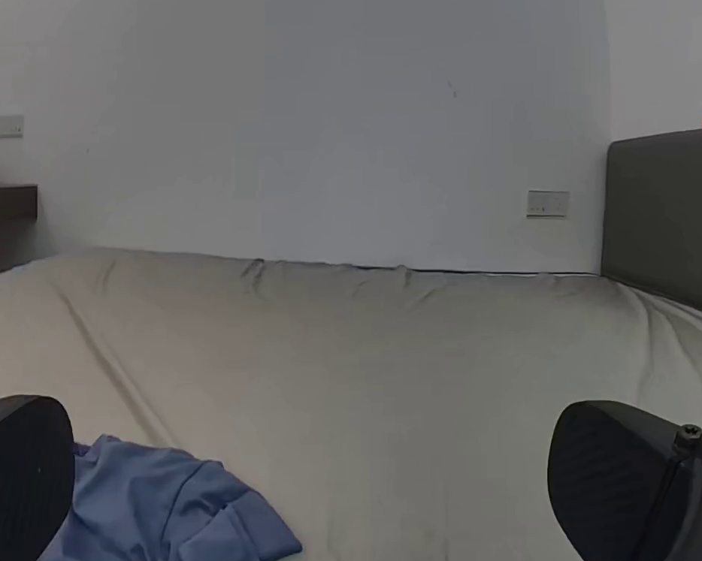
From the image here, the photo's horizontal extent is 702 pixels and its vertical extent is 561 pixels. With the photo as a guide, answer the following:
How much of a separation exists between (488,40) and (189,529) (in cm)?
161.3

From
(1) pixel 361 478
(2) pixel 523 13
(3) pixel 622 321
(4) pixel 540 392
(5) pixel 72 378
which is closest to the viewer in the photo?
(1) pixel 361 478

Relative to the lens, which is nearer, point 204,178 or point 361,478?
point 361,478

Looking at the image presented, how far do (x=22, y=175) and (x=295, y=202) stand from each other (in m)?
1.167

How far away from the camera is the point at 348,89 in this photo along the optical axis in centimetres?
136.5

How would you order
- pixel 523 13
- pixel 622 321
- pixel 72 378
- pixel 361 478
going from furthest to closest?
pixel 523 13, pixel 622 321, pixel 72 378, pixel 361 478

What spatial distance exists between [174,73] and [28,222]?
89.6 centimetres

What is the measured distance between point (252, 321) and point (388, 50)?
3.417 feet

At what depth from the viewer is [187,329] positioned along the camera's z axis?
825mm

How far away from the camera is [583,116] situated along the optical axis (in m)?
1.410

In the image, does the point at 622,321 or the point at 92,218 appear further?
the point at 92,218

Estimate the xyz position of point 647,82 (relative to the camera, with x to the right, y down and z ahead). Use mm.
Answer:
(1069, -629, 1168)

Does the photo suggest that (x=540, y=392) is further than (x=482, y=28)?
No

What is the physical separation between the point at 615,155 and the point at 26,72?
7.764 ft

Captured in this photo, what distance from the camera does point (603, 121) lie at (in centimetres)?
141.5

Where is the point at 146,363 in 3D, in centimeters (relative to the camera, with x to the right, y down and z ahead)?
(-33.0, 14.9, 65.0)

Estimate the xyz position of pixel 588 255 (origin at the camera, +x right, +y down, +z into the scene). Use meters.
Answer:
(0.933, -0.061, 1.537)

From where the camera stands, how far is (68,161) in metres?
1.378

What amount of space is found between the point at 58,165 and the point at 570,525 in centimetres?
183.2

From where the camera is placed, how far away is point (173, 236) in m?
1.465

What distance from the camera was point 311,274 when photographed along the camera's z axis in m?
1.350

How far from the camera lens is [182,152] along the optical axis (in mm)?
1392

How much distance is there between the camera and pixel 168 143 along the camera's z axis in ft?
4.535
